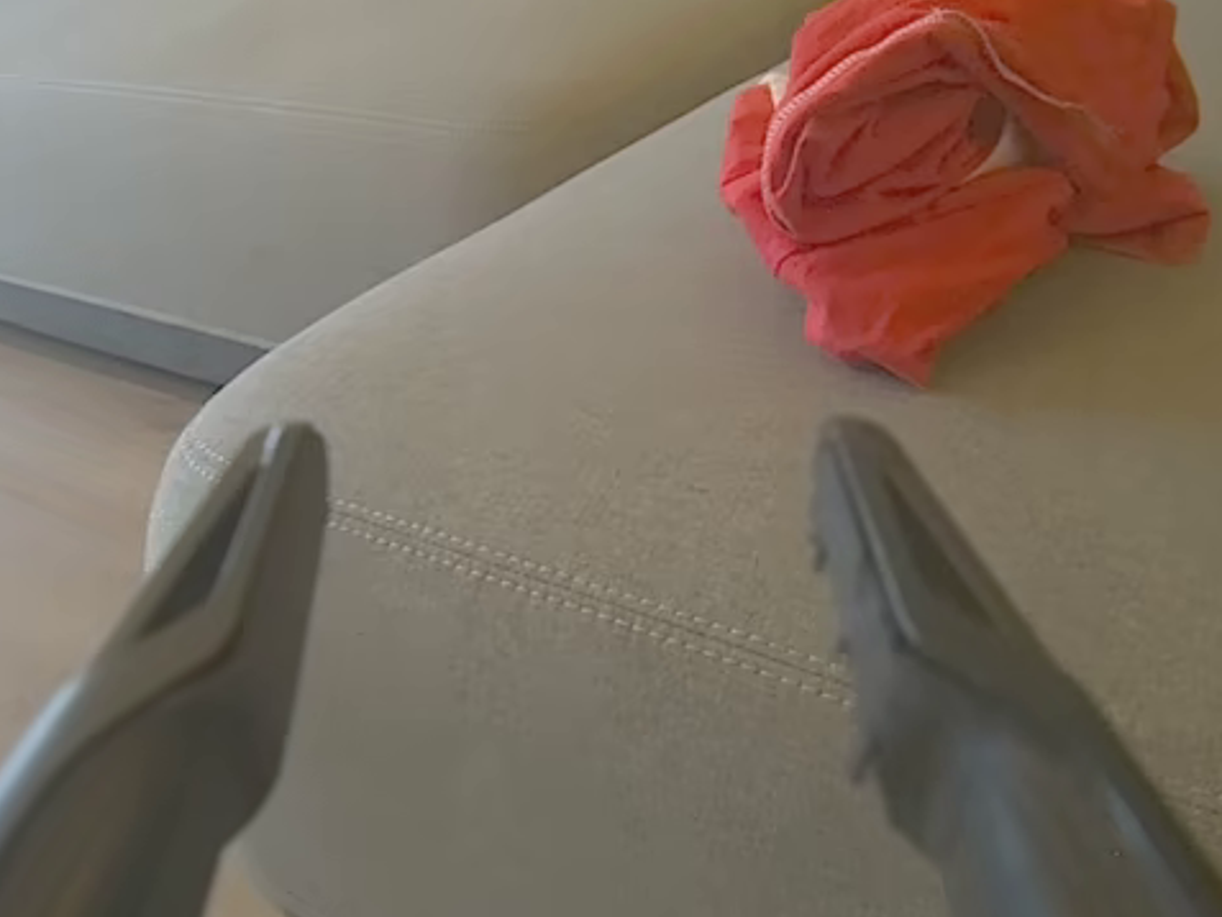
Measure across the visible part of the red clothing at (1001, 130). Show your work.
Real size: about 18.0 cm
Opposite edges: (756, 244), (1177, 50)
Apparent size = sqrt((1177 - 756)^2 + (244 - 50)^2) = 464 px
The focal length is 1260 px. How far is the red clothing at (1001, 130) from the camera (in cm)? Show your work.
Distance = focal length * real size / apparent size = 1260 * 18.0 / 464 = 48.9 cm
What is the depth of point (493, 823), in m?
0.45
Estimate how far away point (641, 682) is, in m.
0.40
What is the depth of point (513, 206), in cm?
93.3
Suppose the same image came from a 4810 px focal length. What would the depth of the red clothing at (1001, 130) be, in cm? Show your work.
Distance = focal length * real size / apparent size = 4810 * 18.0 / 464 = 186.6 cm
